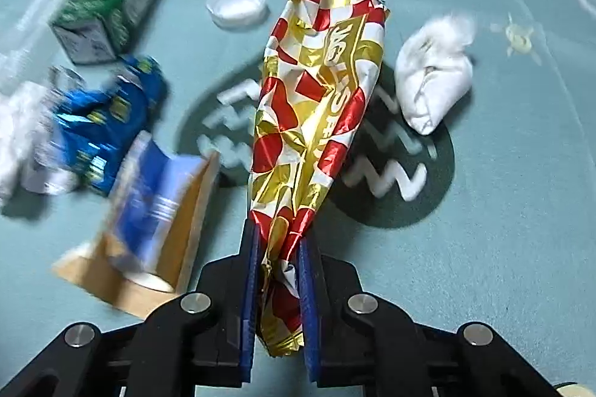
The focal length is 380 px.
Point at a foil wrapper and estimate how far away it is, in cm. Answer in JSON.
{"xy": [323, 52], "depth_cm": 13.4}
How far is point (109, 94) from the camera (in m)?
0.170
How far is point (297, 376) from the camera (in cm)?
12.9
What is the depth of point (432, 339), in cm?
6.9
